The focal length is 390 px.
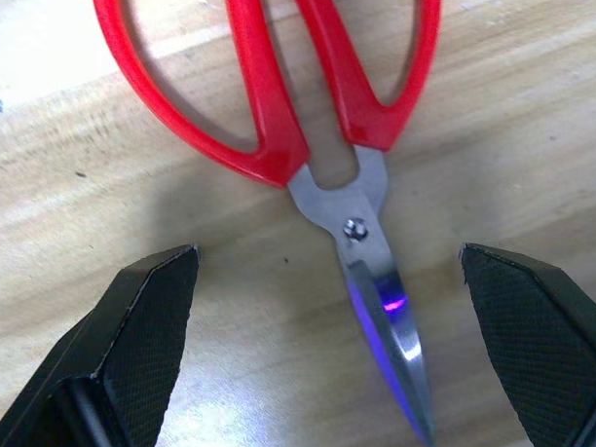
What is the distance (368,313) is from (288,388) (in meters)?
0.031

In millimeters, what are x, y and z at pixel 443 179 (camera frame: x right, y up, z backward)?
(41, 12, -109)

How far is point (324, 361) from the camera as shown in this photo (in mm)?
107

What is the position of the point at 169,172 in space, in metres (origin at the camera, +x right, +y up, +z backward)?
(-0.035, 0.014, -0.104)

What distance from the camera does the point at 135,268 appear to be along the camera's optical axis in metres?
0.078

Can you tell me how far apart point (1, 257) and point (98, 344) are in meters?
0.063

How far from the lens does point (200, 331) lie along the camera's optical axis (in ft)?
0.343

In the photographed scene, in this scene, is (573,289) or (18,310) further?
(18,310)

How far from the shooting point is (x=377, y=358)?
0.106 meters

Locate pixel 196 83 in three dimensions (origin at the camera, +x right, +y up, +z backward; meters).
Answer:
(-0.028, 0.039, -0.105)

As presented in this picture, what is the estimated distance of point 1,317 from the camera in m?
0.101

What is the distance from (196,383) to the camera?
0.342ft

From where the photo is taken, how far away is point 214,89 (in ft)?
0.346

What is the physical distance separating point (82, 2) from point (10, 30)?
0.020 metres

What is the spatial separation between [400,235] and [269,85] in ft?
0.177

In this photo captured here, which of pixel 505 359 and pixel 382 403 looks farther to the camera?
pixel 382 403

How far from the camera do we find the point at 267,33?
100mm

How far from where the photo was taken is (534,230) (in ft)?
0.368

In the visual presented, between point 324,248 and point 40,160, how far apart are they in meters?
0.080

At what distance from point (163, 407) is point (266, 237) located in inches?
1.92

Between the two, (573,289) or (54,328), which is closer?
(573,289)
